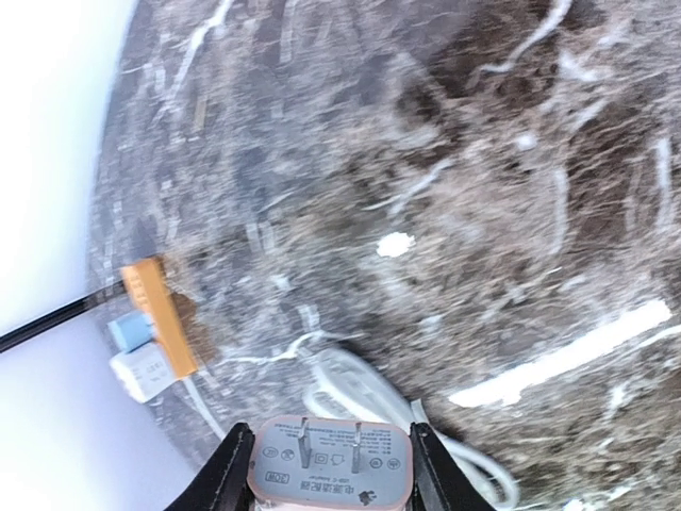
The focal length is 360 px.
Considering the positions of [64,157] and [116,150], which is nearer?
[116,150]

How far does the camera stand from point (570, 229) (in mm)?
146

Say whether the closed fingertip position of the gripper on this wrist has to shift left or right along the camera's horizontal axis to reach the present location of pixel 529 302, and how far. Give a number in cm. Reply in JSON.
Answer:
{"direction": "right", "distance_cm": 10.3}

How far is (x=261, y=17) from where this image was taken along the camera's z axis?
204mm

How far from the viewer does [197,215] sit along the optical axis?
1.046 feet

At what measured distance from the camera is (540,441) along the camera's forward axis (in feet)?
0.62

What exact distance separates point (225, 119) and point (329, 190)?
0.11 m

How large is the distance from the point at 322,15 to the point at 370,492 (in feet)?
0.73

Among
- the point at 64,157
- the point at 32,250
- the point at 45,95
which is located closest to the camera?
the point at 45,95

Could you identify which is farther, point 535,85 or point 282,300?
point 282,300

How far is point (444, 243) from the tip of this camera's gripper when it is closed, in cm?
12.8

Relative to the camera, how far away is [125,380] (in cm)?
38.8

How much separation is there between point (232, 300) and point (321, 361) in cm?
12.7

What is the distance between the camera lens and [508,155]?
154mm

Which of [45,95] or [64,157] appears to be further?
[64,157]

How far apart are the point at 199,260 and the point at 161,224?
7.4 centimetres

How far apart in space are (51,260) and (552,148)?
79.6 centimetres

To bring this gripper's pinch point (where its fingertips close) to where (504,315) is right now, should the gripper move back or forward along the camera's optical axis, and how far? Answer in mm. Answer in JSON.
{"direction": "forward", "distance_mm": 87}

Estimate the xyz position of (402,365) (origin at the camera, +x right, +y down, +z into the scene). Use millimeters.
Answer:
(49, 74, 235)

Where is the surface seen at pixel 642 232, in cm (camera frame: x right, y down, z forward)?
(14.2, -1.1, 12.4)

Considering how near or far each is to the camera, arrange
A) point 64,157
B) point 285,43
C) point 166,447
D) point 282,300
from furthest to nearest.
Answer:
point 166,447
point 64,157
point 282,300
point 285,43

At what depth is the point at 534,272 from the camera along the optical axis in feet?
0.54

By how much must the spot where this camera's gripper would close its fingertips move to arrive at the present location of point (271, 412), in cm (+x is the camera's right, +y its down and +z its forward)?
(-6.3, 11.5, 27.0)

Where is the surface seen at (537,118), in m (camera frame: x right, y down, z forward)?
(0.094, -0.062, 0.139)

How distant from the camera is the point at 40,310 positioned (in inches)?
27.21

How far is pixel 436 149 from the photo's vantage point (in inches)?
6.85

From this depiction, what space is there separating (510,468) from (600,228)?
179 millimetres
